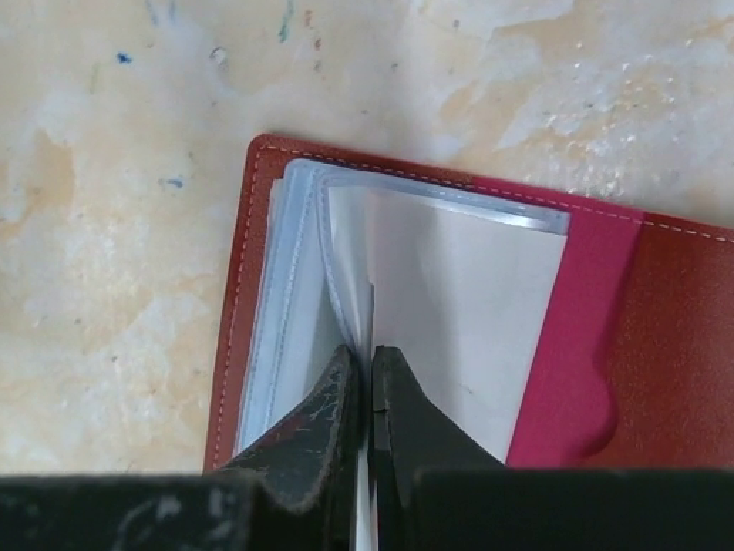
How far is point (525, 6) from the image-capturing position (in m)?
0.147

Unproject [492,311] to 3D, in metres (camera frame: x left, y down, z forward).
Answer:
(-0.033, 0.009, 0.158)

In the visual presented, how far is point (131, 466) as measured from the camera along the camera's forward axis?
18.5 cm

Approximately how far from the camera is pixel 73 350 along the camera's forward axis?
0.180 meters

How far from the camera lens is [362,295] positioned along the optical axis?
0.152 m

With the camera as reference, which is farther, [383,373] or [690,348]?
[690,348]

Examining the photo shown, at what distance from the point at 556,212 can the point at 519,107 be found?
0.091 ft

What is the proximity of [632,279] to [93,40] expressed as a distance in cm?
15.1

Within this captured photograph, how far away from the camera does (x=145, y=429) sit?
182 mm

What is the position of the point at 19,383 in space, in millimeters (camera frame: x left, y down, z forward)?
(102, 32, 184)

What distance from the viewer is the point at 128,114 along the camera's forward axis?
0.164 meters

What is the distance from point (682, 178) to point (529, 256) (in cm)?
4.3

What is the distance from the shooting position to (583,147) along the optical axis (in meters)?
0.152

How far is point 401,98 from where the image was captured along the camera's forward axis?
15.5 centimetres

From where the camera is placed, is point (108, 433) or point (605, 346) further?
point (108, 433)

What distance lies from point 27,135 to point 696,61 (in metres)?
0.174

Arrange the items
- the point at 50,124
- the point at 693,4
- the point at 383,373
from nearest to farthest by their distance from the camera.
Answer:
the point at 383,373, the point at 693,4, the point at 50,124

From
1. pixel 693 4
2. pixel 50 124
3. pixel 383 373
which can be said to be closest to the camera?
pixel 383 373

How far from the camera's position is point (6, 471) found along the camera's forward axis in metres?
0.191

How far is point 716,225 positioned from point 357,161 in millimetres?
92

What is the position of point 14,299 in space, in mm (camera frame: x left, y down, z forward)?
(101, 7, 179)

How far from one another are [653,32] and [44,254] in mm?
171

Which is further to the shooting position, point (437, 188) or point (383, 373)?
point (437, 188)
